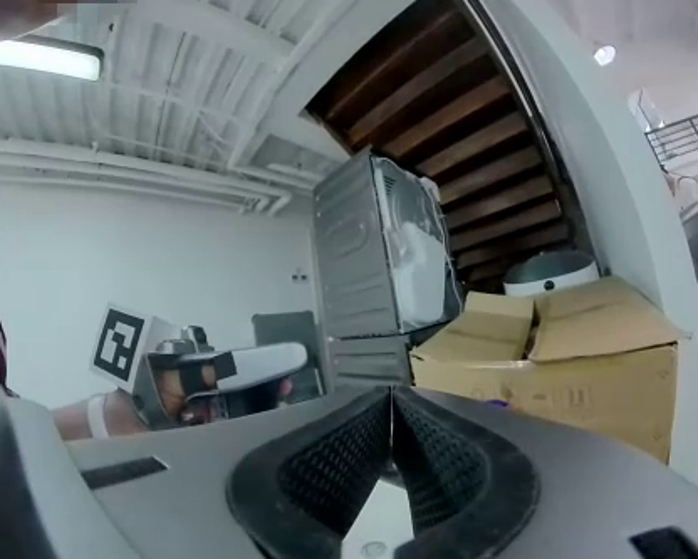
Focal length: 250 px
**Question:** Measure point column 425, row 193 to point column 239, row 187, straight line.
A) 0.93 m
B) 1.77 m
**Answer:** B)

**Question:** Estimate the camera's range to point column 198, row 230.
A) 1.42 m
B) 2.32 m
C) 3.79 m
**Answer:** B)

**Question:** What's the distance to point column 289, row 197 from the camera position?
A) 1.23 m
B) 2.44 m
**Answer:** B)

**Question:** does point column 554, row 232 exceed 0.7 m in distance from the camera
A) No
B) Yes
**Answer:** B)

